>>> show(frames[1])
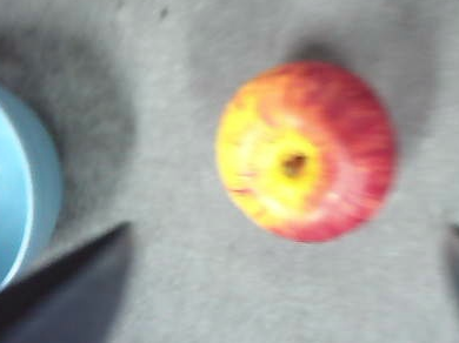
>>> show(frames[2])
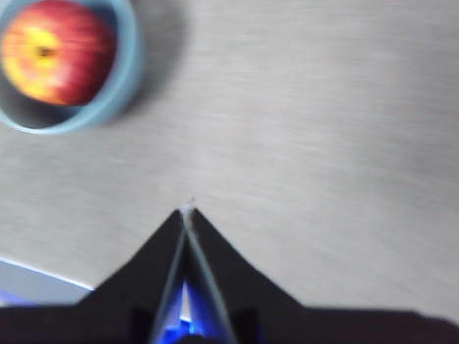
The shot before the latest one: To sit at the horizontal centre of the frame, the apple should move left.
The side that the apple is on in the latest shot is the left.
